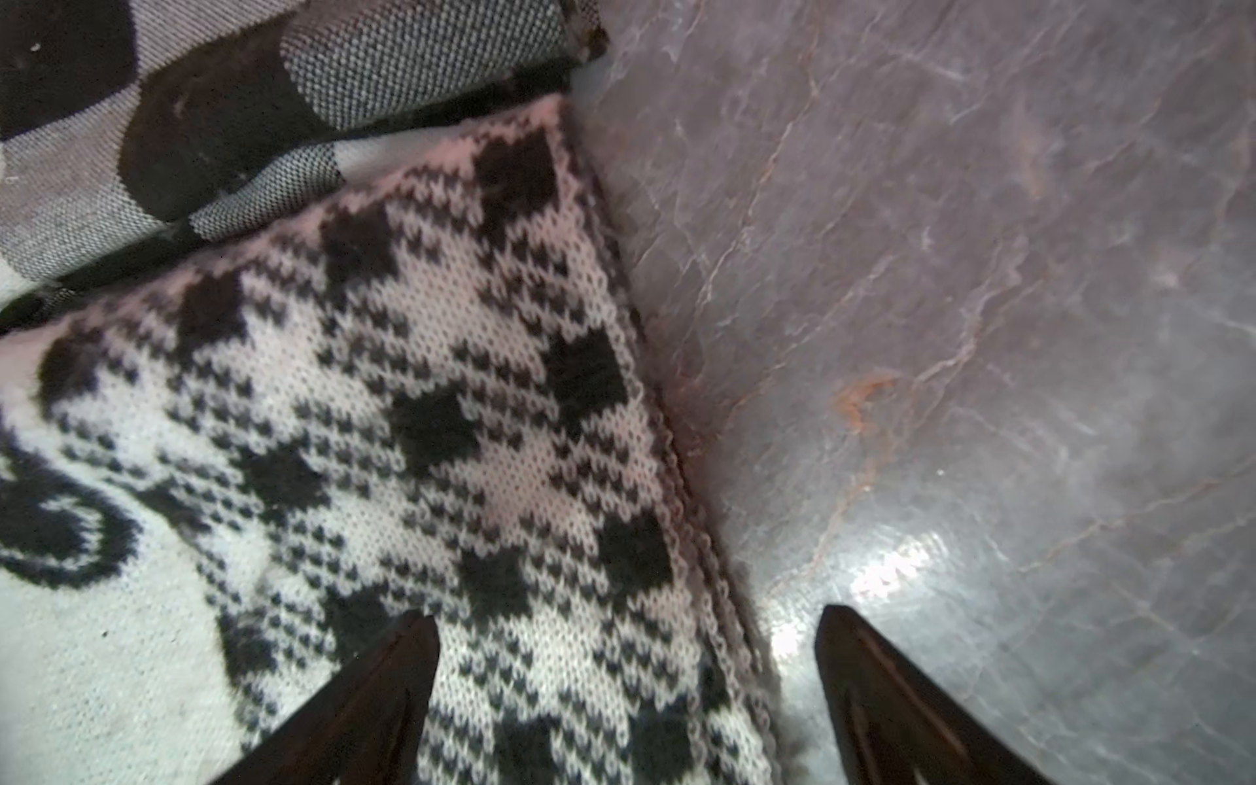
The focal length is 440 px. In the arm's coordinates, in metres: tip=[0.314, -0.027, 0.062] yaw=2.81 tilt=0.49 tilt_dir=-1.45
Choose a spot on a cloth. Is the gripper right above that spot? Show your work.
Cloth: at (316, 437)
Going straight down, the gripper lands at: (652, 568)
Gap right in the image ≈ -0.091 m
Gap up in the image ≈ 0.036 m
Image right, in the arm's axes = (cos(yaw), sin(yaw)) = (cos(2.81), sin(2.81)) = (-0.946, 0.326)
Image up, in the arm's axes = (-sin(yaw), cos(yaw)) = (-0.326, -0.946)
Move = gap right × image right + gap up × image up = -0.091 × (-0.946, 0.326) + 0.036 × (-0.326, -0.946) = (0.074, -0.064) m
Goal = tip + move = (0.314, -0.027) + (0.074, -0.064) = (0.388, -0.091) m
Distance to move = √(0.074² + (-0.064)²) = 0.098 m
Lined up (within 0.02 m)? 0.098 ≥ 0.02, so no
